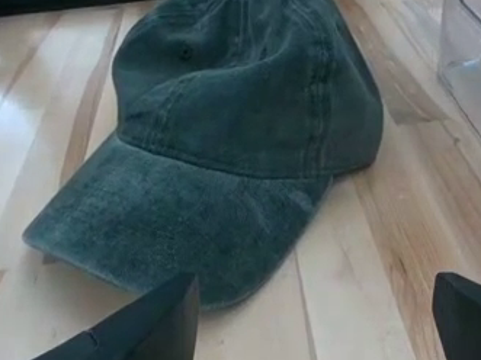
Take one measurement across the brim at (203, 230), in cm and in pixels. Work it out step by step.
Physical size ≈ 13.3 cm
Edge pixels: (51, 200), (290, 247)
Apparent size = √((290 - 51)² + (247 - 200)²) = 244 px
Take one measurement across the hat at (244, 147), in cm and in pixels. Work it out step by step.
Physical size ≈ 14.5 cm
Edge pixels: (114, 80), (326, 189)
Apparent size = √((326 - 114)² + (189 - 80)²) = 238 px
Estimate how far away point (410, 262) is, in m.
0.251
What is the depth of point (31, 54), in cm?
45.6
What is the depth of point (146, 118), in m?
0.261
